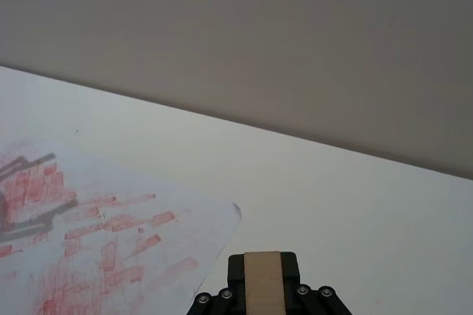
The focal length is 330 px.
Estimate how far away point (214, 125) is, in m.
0.392
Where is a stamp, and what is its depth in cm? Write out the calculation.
Location: (264, 290)
Edge pixels: (245, 292), (283, 291)
Span in the image = sqrt((283 - 245)^2 + (292 - 291)^2) = 38 px
Actual span: about 1.6 cm
Distance from the camera = focal length * actual span / span in the image = 330 * 1.6 / 38 = 13.9 cm
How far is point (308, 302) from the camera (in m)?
0.135
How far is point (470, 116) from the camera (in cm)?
31.5
